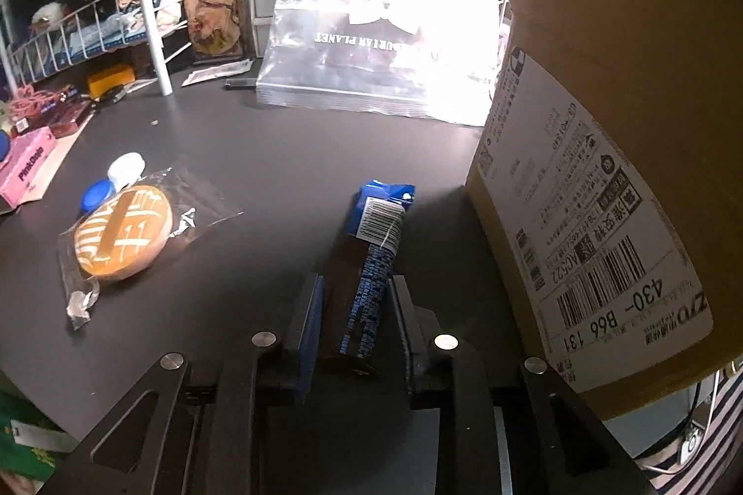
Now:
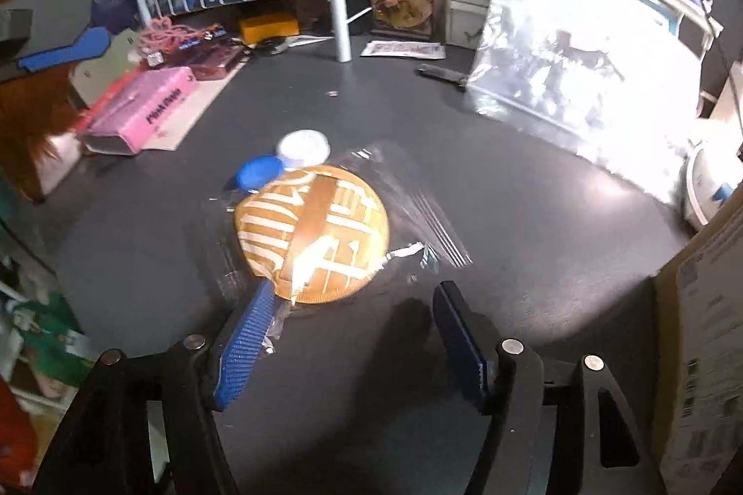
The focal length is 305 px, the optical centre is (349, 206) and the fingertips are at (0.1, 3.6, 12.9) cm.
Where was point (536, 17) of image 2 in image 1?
[320, 9]
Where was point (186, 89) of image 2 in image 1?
[47, 147]
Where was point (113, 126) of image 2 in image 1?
out of view
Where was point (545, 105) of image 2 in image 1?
[330, 80]
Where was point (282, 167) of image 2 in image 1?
[112, 188]
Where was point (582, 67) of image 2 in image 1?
[365, 38]
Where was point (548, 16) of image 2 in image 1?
[332, 5]
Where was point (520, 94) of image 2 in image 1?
[305, 78]
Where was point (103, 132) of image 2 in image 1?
out of view
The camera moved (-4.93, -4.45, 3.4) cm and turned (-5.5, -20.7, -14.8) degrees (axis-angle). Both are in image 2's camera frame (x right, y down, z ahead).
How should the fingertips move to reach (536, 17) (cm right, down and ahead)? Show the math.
Same point in image 1: (320, 9)
Lens distortion: too large to triangulate
Depth by eye: about 17.8 cm
Right of the camera: about 15.3 cm
Down from the camera: about -15.5 cm
Offset = (right, down, depth) - fingertips = (15.3, -15.5, 17.8) - (0.1, 3.6, 12.9) = (15.2, -19.1, 4.9) cm
Is that point where the fingertips would close? no
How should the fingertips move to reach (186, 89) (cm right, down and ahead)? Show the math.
Same point in image 1: (47, 147)
Lens distortion: too large to triangulate
Depth by eye: about 26.5 cm
Right of the camera: about -16.8 cm
Down from the camera: about -12.0 cm
Offset = (right, down, depth) - fingertips = (-16.8, -12.0, 26.5) - (0.1, 3.6, 12.9) = (-16.9, -15.6, 13.6) cm
Is that point where the fingertips would close? no
